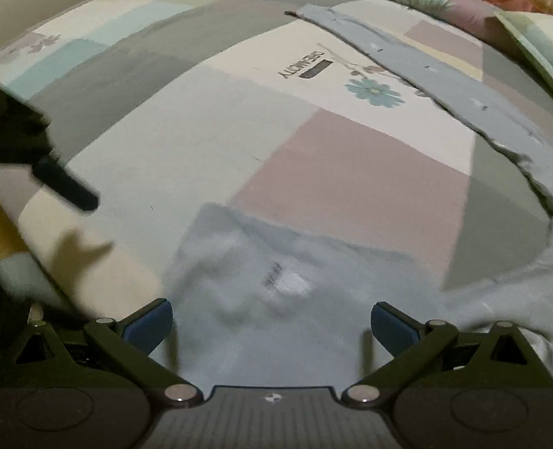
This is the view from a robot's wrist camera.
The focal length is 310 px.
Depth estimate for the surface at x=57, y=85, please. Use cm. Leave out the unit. 35.7
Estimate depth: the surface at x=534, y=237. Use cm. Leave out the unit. 22.6
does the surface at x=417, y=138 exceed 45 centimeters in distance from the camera No
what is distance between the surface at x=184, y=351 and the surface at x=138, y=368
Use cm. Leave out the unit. 11.5
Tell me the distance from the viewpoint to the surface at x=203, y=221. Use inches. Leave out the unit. 8.7
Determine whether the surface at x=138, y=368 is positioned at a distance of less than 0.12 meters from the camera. Yes
